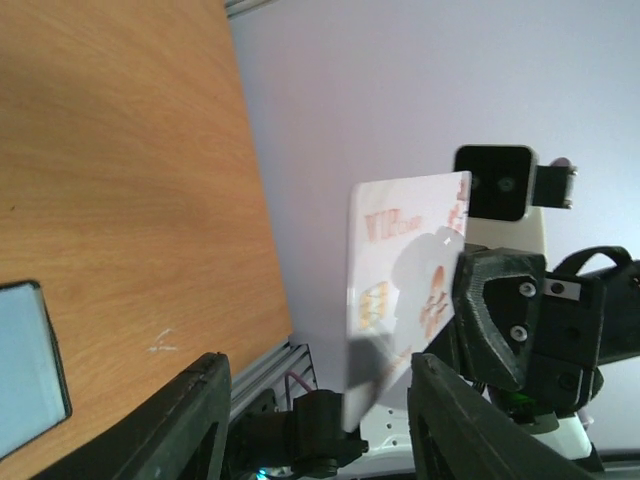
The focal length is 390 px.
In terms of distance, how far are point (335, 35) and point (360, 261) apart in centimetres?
80.6

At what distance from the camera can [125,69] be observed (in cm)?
43.9

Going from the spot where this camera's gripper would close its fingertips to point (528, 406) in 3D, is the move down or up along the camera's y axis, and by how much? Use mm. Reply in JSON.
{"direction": "down", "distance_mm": 90}

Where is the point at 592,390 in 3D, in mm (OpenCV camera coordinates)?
(130, 72, 183)

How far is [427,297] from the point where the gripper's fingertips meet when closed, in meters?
0.04

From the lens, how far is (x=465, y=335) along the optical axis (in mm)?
153

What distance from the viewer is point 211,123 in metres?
0.61

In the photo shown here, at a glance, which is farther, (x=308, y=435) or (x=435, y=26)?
(x=435, y=26)

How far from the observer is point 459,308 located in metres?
0.14

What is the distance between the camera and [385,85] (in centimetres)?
74.6

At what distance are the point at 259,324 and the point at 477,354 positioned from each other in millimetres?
491

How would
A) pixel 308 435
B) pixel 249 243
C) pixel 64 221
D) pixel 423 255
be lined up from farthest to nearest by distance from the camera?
pixel 249 243, pixel 308 435, pixel 64 221, pixel 423 255

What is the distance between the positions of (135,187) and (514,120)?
0.63 metres

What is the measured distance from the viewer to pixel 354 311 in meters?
0.08

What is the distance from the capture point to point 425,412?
89 millimetres

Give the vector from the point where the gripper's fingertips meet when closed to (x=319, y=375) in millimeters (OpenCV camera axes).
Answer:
(5, 248, 700)

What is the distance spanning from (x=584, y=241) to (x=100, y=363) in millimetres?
724

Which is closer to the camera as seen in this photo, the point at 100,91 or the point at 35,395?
the point at 35,395

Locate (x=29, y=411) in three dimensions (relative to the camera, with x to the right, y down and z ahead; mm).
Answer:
(-184, 112, 249)

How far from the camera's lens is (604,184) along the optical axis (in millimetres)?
649

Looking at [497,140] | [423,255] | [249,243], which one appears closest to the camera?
[423,255]

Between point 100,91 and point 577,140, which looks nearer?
point 100,91

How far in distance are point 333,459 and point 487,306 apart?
32.5cm

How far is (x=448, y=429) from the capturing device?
7.3 centimetres

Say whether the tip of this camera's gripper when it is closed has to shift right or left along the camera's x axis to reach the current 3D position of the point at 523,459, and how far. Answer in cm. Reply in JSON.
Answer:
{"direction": "right", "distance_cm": 2.8}

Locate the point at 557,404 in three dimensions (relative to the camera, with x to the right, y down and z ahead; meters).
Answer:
(0.108, 0.075, 0.173)

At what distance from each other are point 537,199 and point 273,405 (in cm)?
48.9
